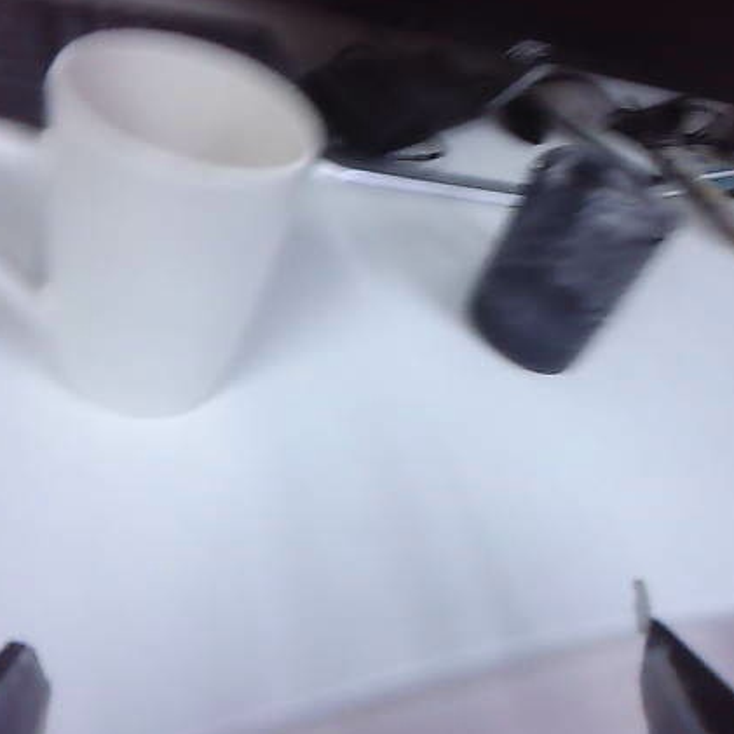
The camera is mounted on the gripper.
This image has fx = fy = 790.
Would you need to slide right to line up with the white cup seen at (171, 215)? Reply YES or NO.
NO.
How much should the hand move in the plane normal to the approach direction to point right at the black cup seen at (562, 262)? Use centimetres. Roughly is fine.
Right by 8 cm and down by 7 cm.
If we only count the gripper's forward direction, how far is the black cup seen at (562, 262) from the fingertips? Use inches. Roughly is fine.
Around 11 in.
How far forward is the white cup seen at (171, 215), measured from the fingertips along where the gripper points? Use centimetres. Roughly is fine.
Around 17 cm.
